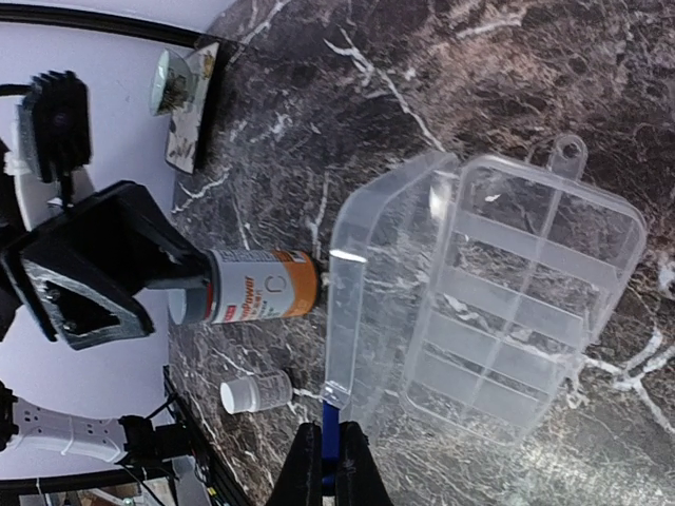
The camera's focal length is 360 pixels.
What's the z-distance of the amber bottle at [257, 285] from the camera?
24.6 centimeters, roughly.
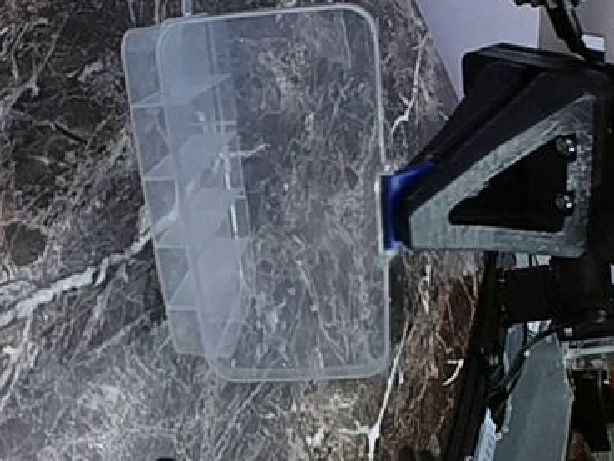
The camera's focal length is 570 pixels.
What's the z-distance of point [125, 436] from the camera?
21.4 centimeters, roughly.
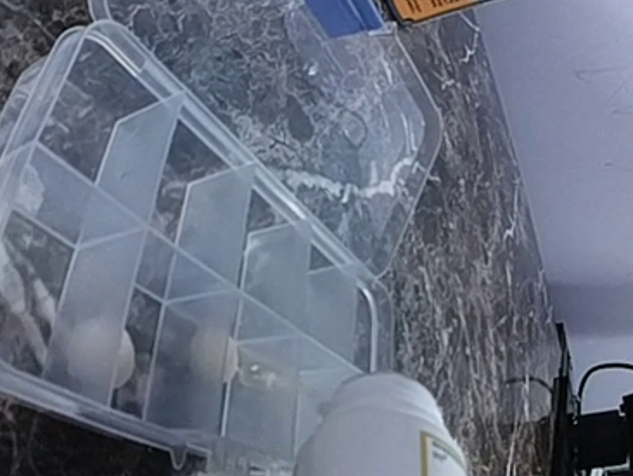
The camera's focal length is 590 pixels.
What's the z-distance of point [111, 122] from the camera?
11.9 centimeters, roughly.
